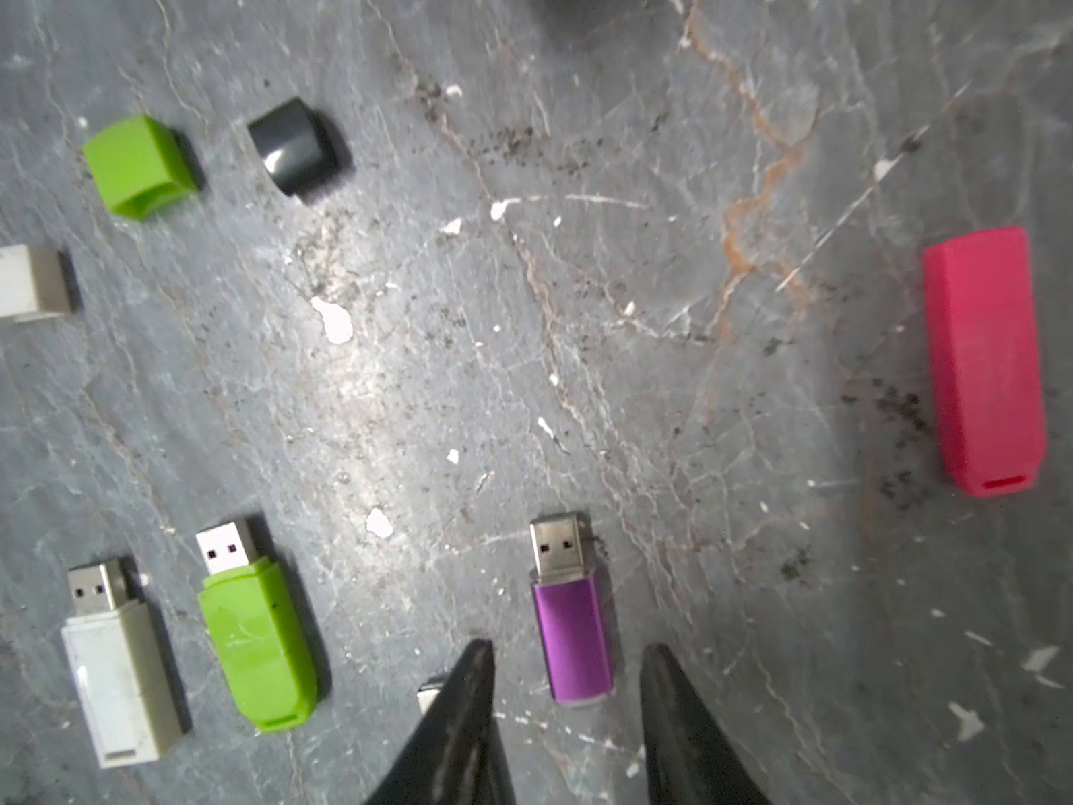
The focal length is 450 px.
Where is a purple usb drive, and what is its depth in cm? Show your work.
Location: (567, 604)
Edge pixels: (537, 614), (599, 603)
Apparent span = √((599 - 537)² + (614 - 603)²) = 63 px
Physical span ≈ 1.6 cm
Depth = focal length × physical span / apparent span = 450 × 1.6 / 63 = 11.4 cm
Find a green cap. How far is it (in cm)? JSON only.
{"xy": [141, 172], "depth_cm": 11.0}
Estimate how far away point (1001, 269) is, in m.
0.10
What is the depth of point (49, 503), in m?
0.13
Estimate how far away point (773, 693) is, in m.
0.13
